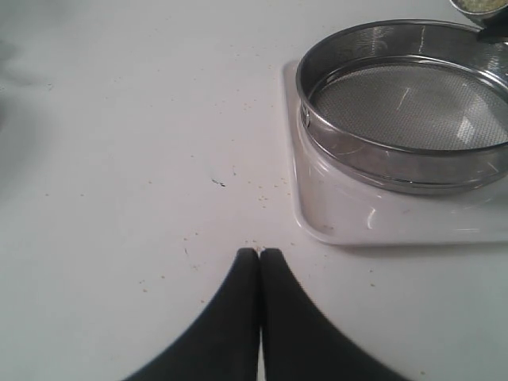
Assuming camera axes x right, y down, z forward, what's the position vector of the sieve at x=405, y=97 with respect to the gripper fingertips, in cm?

15.0, -10.7, 27.2

